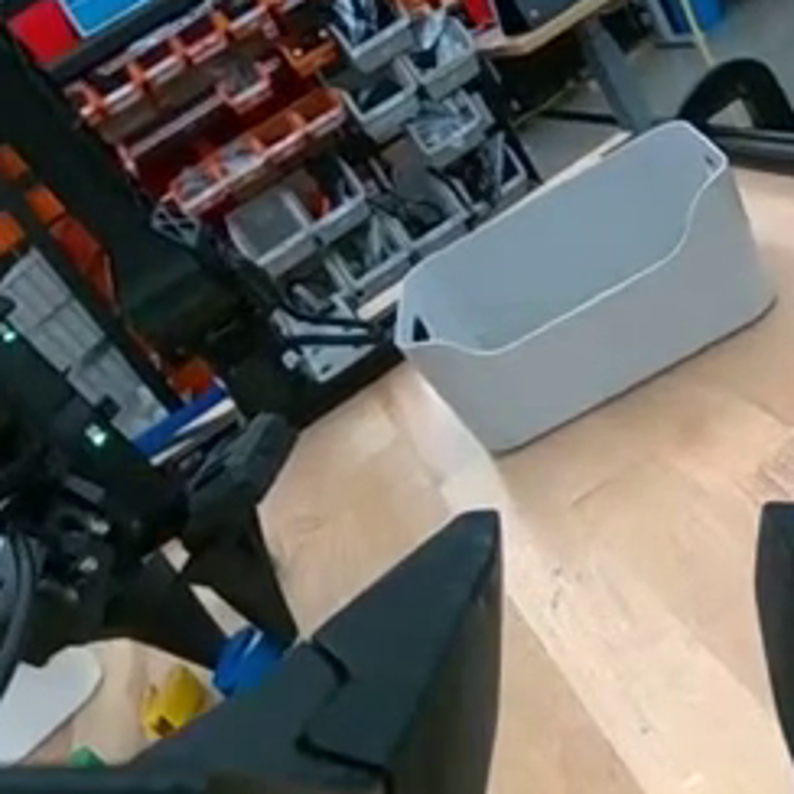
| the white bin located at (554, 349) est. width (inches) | 7.0 |
